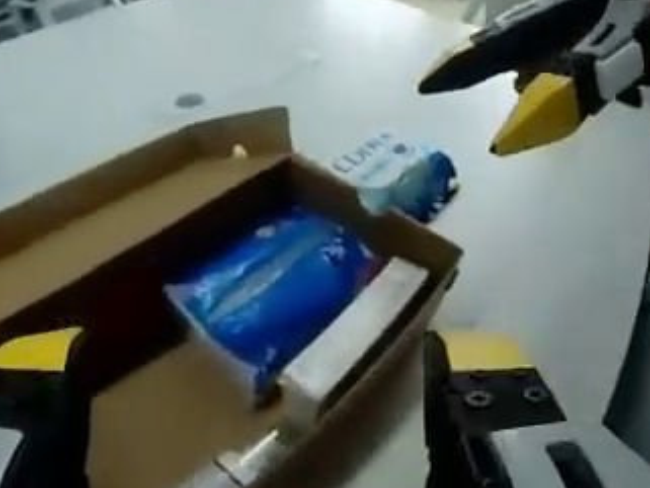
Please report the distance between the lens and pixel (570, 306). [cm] Approximately 35.4 centimetres
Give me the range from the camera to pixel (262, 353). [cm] Approximately 25.6 centimetres
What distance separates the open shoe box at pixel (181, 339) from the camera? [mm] Approximately 304 millimetres
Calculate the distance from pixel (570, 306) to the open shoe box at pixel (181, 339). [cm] Approximately 33.7 centimetres
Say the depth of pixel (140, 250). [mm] Approximately 254 millimetres
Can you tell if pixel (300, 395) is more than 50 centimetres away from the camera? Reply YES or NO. NO
